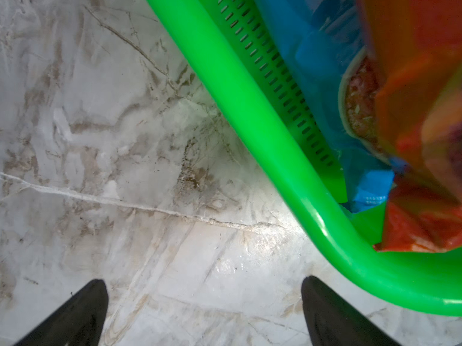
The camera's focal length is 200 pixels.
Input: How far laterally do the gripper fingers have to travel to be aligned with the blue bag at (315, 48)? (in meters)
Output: right: 0.058 m
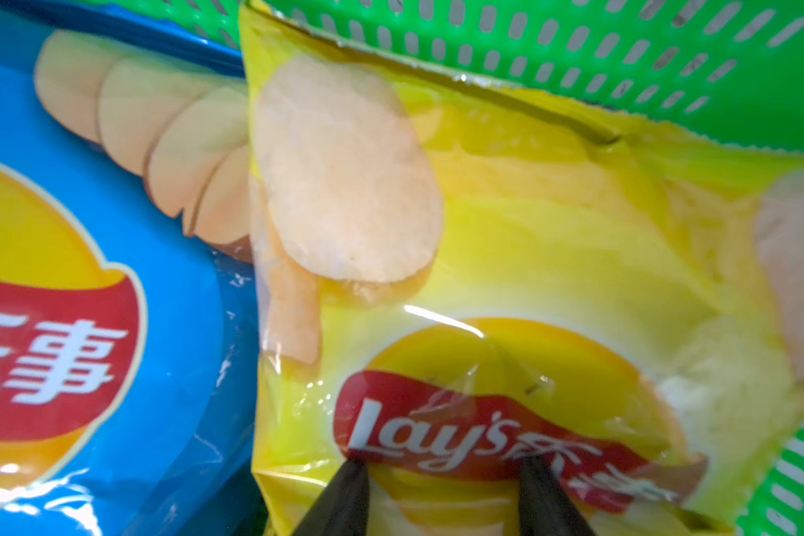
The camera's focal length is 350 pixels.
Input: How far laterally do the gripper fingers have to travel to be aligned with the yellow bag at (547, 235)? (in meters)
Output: right: 0.020 m
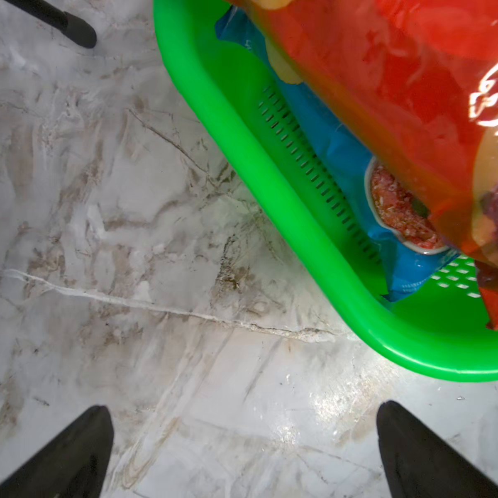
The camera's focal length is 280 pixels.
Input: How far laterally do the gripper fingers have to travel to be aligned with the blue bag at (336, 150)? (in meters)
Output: right: 0.055 m
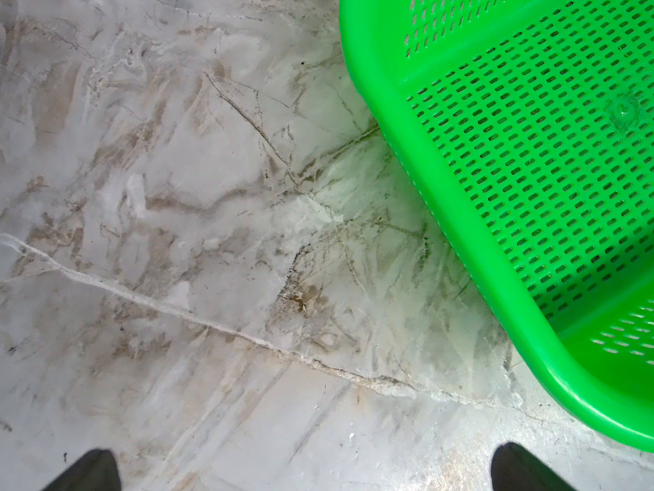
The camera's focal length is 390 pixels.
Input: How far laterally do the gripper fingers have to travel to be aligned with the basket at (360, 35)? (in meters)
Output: right: 0.025 m
